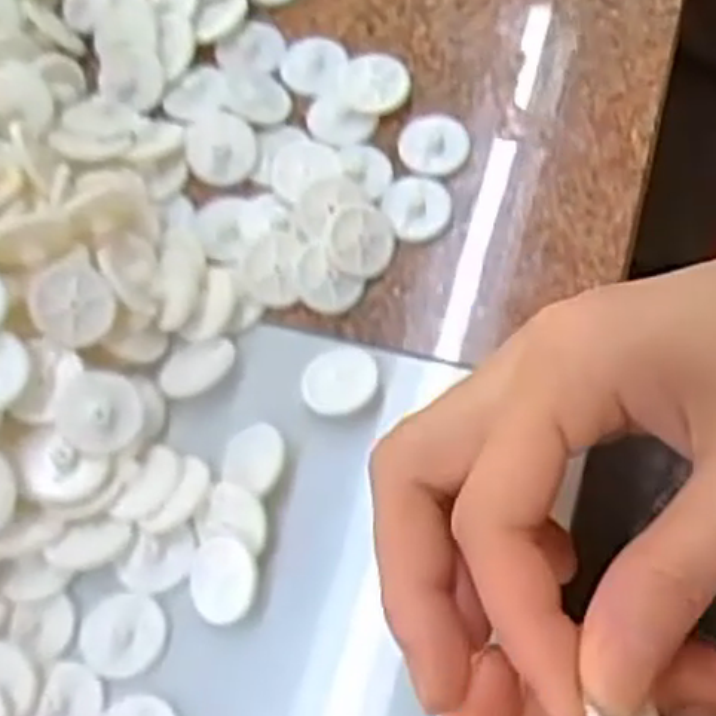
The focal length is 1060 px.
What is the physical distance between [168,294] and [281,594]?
90 mm

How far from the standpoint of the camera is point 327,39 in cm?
35.2

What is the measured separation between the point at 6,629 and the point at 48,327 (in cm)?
7.7

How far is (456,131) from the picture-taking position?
33.4 centimetres

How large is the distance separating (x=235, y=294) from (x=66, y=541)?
8.1 centimetres

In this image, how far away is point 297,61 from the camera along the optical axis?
35.0 centimetres

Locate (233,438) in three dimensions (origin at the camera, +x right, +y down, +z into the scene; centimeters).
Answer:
(-3.2, 2.2, 30.1)

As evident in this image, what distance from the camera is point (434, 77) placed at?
0.35 meters

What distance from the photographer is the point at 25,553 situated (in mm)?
293

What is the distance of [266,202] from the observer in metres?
0.33

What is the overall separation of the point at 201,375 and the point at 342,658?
0.284 feet

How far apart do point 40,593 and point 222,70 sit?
16.7 cm

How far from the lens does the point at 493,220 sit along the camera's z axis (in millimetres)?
324

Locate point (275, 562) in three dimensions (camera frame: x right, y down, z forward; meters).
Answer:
(-0.021, 0.054, 0.294)

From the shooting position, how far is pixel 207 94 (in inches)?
13.62

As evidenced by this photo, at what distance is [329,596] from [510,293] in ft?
0.33

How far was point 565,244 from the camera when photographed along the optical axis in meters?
0.32

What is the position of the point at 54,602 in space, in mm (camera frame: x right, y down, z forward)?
(-77, 63, 296)
